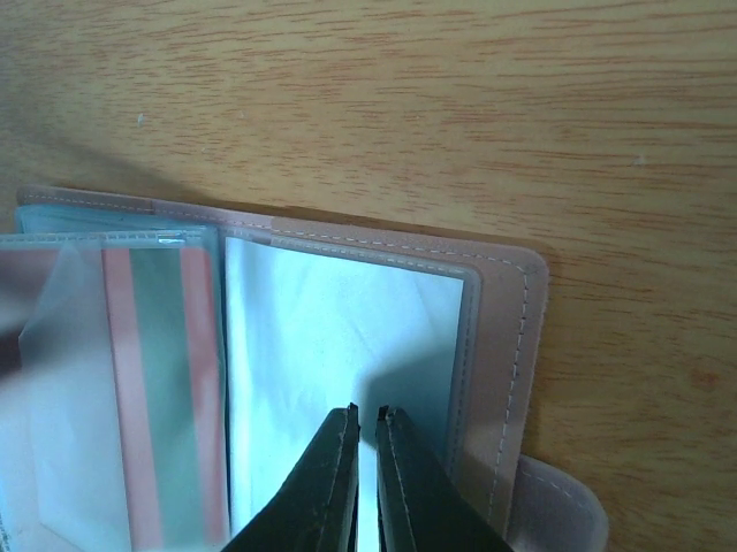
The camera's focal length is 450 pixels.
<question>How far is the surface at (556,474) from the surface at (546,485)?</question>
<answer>I get 0.3 cm.</answer>
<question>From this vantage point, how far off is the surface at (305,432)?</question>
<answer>I'd estimate 10.8 cm.</answer>
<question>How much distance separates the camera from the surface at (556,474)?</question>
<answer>It's about 8.5 cm away.</answer>
